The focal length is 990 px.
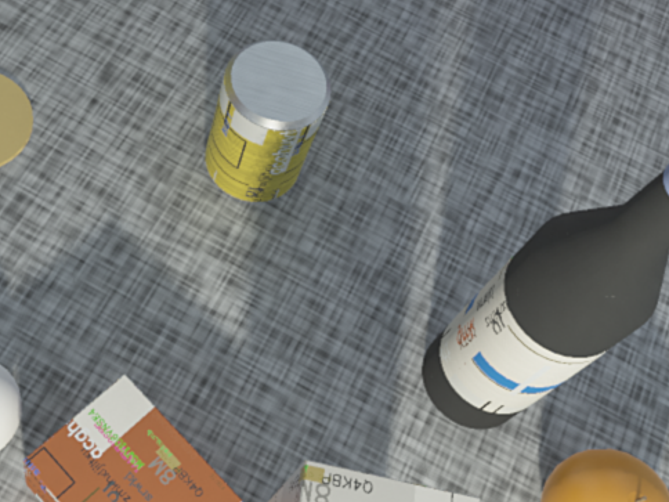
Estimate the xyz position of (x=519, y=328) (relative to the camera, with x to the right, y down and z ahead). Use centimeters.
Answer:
(10.5, 4.4, 58.7)

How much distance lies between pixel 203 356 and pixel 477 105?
0.325 metres

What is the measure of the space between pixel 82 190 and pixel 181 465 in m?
0.238

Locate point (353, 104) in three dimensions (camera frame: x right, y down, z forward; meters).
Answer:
(0.015, -0.120, 0.814)

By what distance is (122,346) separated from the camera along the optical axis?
2.224 ft

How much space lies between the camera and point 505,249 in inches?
31.03

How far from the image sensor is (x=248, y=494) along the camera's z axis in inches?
25.84

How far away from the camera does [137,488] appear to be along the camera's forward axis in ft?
1.890

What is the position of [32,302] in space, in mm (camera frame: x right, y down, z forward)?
(-210, 36, 675)

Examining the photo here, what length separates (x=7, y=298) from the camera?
2.204 feet

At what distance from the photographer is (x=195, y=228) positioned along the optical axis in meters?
0.731

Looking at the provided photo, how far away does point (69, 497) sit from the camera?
56.4cm

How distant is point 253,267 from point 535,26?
35.9 cm

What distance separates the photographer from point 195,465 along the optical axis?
0.591 m

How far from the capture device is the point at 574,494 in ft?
2.121
